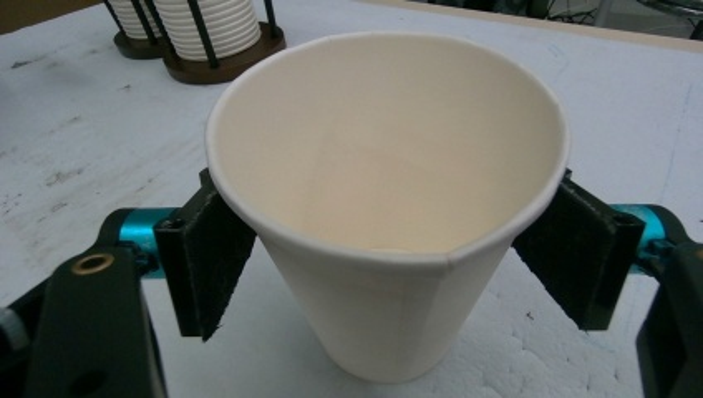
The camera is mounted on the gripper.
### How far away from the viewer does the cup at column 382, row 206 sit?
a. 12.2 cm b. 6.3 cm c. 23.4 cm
a.

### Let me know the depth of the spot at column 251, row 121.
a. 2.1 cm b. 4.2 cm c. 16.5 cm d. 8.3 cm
d.

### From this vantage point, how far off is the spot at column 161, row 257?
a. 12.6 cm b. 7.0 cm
b.

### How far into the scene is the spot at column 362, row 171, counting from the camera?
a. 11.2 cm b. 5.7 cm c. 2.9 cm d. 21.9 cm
a.

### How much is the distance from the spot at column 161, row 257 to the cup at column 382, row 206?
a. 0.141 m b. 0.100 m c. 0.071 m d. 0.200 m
c.

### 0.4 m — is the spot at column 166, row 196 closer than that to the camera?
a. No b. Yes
b.

